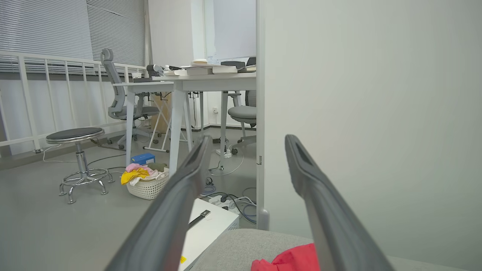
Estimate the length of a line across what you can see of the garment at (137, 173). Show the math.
Physical span: about 17.2 cm
Endpoints: (121, 179), (147, 170)
Apparent span = sqrt((147 - 121)^2 + (179 - 170)^2) = 28 px
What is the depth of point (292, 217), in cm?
65.9
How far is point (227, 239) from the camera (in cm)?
43.7
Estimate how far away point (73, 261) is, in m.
0.756
